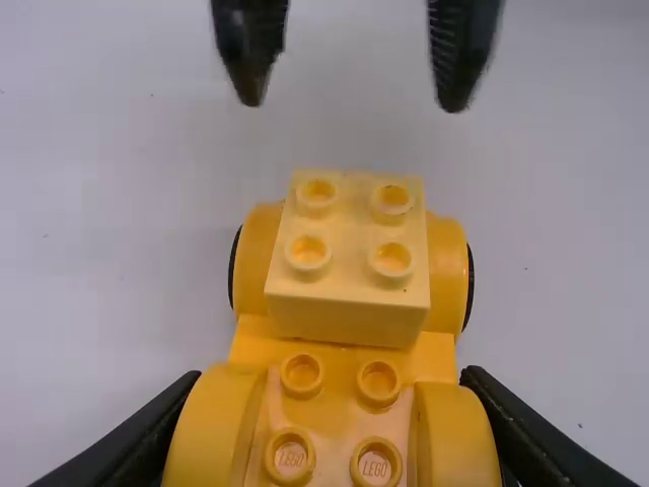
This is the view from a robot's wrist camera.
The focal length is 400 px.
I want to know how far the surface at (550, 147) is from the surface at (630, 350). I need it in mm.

Roughly 96 mm

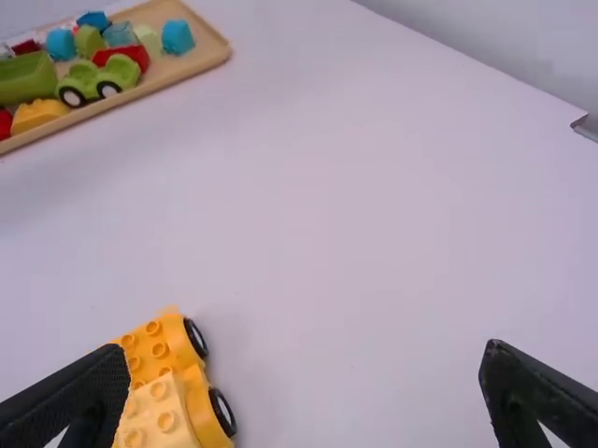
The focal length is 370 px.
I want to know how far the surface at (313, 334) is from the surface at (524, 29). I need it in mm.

Roughly 368 mm

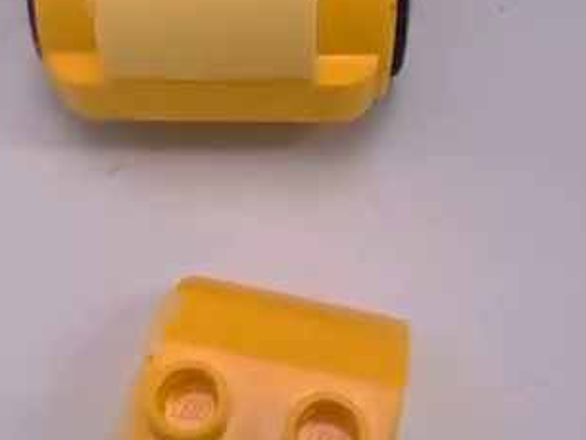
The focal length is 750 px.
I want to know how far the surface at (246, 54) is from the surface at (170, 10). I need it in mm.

Roughly 13 mm

